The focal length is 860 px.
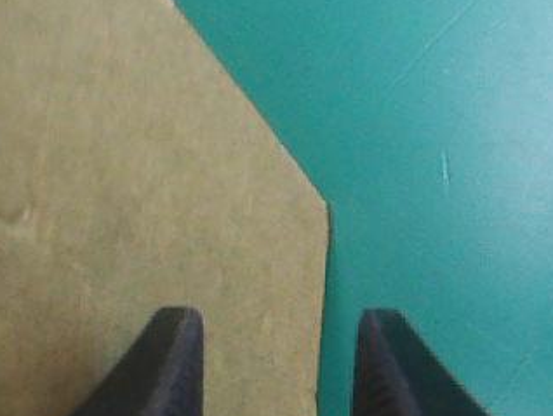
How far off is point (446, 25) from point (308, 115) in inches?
1.85

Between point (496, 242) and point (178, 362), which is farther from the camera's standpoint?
point (496, 242)

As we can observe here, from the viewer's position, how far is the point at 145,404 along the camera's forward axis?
92 millimetres

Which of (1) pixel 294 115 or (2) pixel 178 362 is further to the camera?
(1) pixel 294 115

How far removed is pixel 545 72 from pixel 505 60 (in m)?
0.011

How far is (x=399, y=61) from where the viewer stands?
243mm

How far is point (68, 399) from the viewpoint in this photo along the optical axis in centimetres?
11.3

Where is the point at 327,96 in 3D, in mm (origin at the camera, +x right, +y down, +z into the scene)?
(15, -33, 250)

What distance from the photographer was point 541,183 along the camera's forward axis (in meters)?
0.227

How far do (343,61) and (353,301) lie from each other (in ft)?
0.227

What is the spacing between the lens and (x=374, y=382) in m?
0.103

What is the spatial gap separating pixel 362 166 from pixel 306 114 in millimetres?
23

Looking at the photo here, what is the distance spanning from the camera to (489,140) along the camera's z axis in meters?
0.232

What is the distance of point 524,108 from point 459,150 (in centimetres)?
2.0

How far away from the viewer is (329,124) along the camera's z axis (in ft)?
0.818

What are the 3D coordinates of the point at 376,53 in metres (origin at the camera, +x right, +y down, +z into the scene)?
(0.029, -0.045, 0.246)

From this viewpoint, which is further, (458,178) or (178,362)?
(458,178)

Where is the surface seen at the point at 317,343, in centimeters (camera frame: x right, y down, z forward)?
(1.1, 3.6, 23.4)

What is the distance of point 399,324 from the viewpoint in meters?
0.115

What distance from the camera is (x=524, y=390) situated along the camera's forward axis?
226 mm

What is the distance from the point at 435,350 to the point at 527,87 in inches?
2.94
